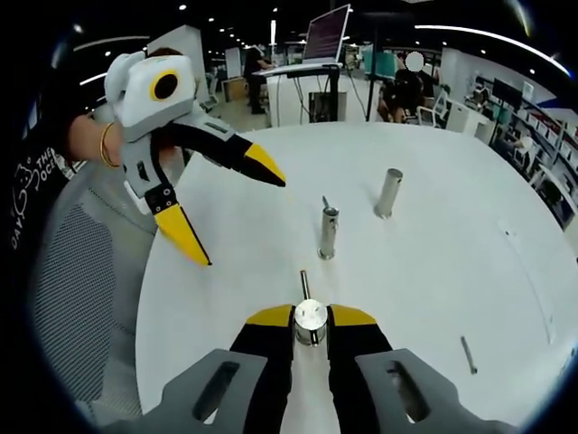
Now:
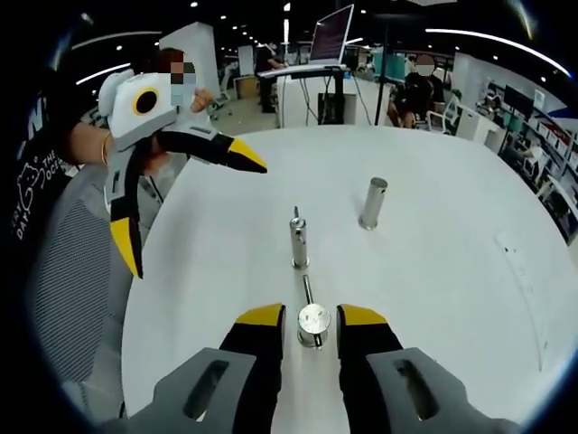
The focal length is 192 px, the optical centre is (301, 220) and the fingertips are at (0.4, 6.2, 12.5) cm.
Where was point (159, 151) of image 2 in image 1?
[169, 145]
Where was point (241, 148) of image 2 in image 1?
[257, 154]
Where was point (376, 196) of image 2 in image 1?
[392, 186]
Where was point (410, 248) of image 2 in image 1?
[424, 234]
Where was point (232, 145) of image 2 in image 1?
[249, 149]
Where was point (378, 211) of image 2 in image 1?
[393, 201]
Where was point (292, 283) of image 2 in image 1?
[319, 274]
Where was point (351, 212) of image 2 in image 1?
[366, 202]
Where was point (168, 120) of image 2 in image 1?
[185, 109]
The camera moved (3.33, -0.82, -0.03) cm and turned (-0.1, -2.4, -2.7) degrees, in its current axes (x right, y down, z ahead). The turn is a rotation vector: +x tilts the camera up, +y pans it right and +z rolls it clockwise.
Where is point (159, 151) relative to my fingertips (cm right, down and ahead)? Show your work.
In image 1: (169, 145)
Lens distortion: too large to triangulate
Depth ≈ 16.4 cm
Right of the camera ≈ -16.3 cm
Down from the camera ≈ -7.9 cm
From the fingertips = (right, down, depth) - fingertips = (-16.3, -7.9, 16.4) - (0.4, 6.2, 12.5) = (-16.7, -14.1, 3.9) cm
Would closing now pinch that exact spot? no
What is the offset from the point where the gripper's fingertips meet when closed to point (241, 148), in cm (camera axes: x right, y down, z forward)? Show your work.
In image 1: (257, 154)
Lens distortion: too large to triangulate
Depth ≈ 18.1 cm
Right of the camera ≈ -6.2 cm
Down from the camera ≈ -7.4 cm
From the fingertips = (right, down, depth) - fingertips = (-6.2, -7.4, 18.1) - (0.4, 6.2, 12.5) = (-6.6, -13.6, 5.6) cm
Would closing now pinch that exact spot? no
